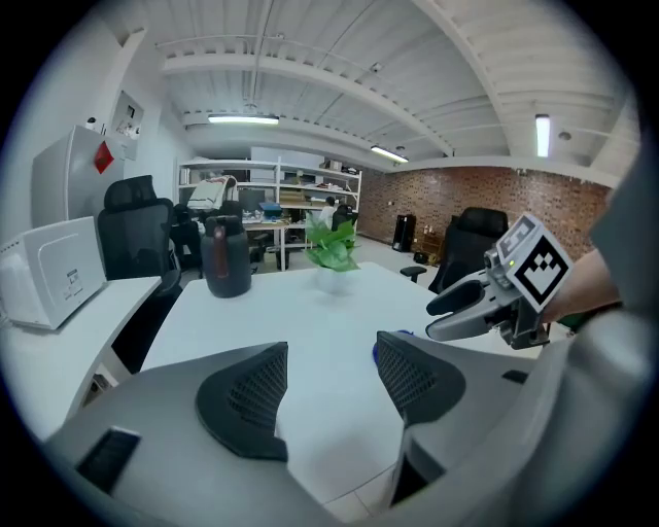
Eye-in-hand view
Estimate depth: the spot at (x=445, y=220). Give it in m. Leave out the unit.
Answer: 3.46
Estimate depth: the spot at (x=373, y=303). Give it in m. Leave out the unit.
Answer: 0.43
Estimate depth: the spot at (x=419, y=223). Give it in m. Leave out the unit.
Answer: 4.10
